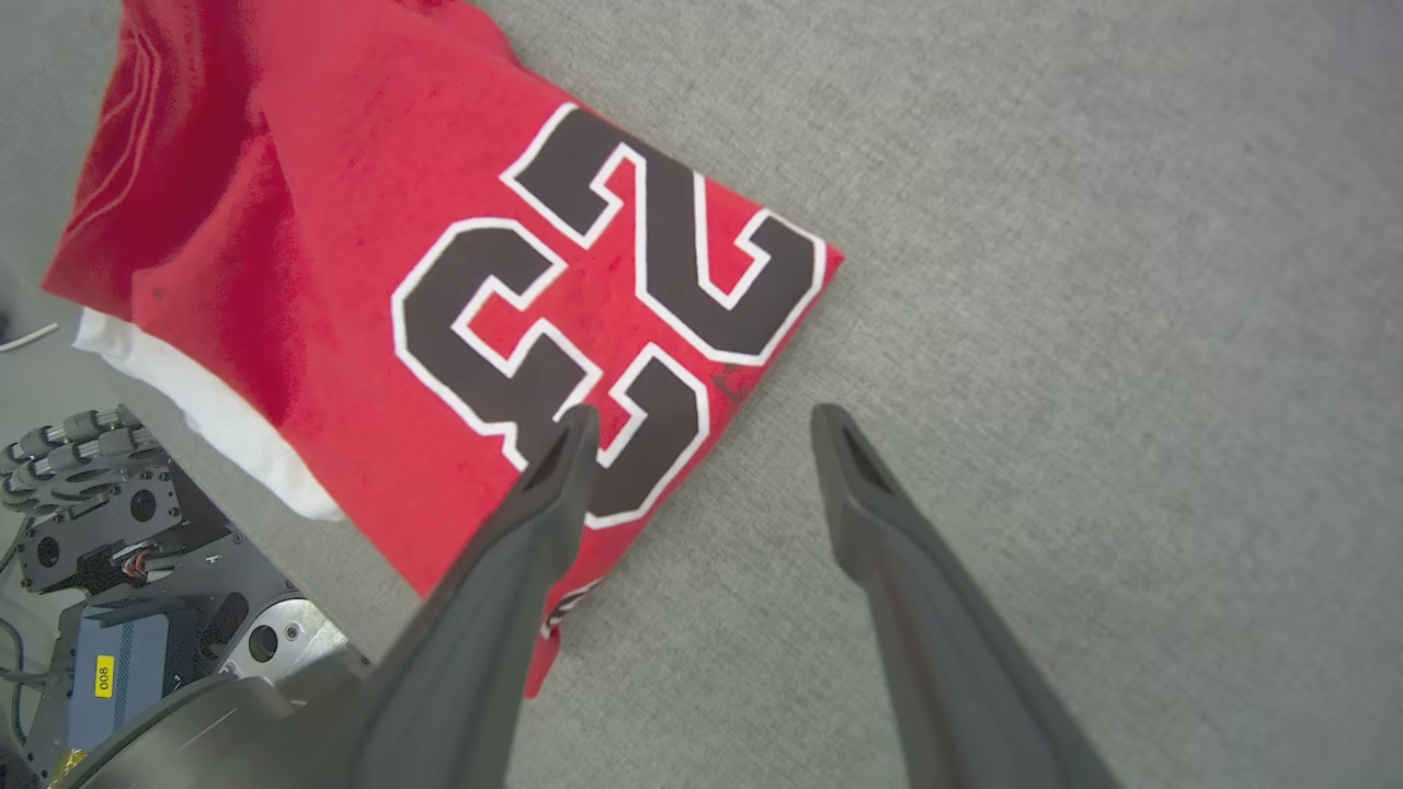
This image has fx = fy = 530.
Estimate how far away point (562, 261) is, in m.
0.137
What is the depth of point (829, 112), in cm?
16.0
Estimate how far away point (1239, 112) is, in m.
0.152
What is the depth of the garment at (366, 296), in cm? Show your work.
Physical size ≈ 14.2 cm
Edge pixels: (245, 468), (527, 70)
Size in pixels = sqrt((527 - 245)^2 + (468 - 70)^2) = 488 px
Depth = focal length * physical size / size in pixels = 530 * 14.2 / 488 = 15.4 cm
